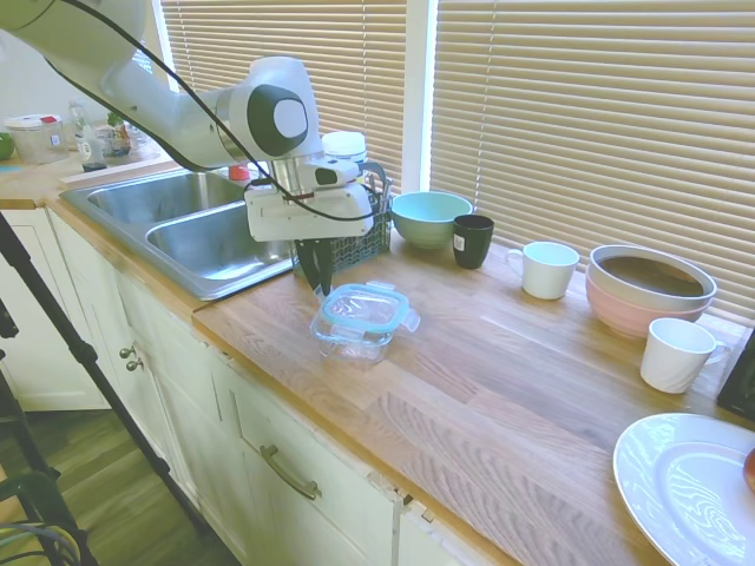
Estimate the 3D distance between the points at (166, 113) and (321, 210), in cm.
23.4
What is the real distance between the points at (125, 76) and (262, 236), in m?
0.297
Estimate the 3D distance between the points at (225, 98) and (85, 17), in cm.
20.3
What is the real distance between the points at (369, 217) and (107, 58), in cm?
37.7
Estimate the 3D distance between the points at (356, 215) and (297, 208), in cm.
9.8
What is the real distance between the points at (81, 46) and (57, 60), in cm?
4.4
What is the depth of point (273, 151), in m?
0.562
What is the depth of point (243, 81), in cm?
56.3
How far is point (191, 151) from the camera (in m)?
0.582
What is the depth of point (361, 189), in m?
0.672
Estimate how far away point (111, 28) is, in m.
0.363
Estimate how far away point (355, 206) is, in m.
0.653
